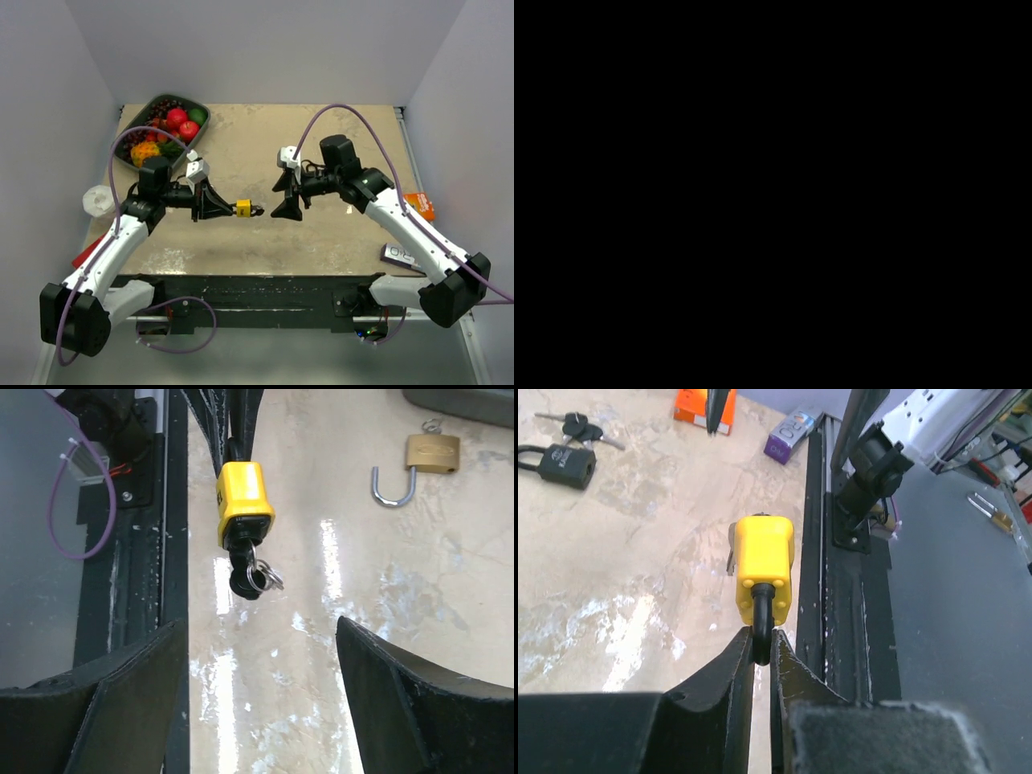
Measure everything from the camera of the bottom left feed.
Would moving the gripper 0.06 meters in its pointing direction leave it still before the black-headed key at 243,574? Return a boolean. -> False
What lateral offset do the fingertips have to make up to be aligned with the black-headed key at 243,574 in metres? -> Left 0.010 meters.
